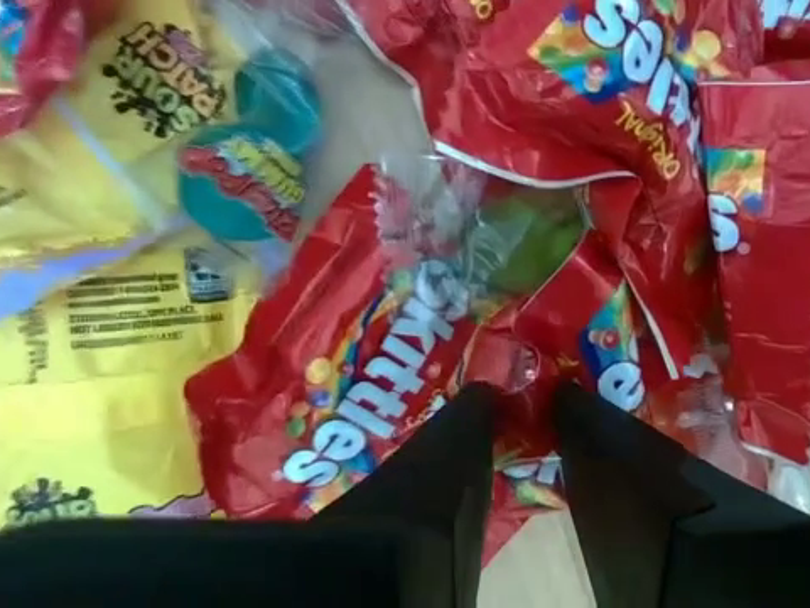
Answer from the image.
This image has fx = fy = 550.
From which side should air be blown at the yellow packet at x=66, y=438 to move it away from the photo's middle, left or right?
right
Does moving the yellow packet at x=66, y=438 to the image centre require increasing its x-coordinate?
yes
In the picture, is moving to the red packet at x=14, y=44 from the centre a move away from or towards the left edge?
towards
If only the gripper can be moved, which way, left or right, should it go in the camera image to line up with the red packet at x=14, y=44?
left
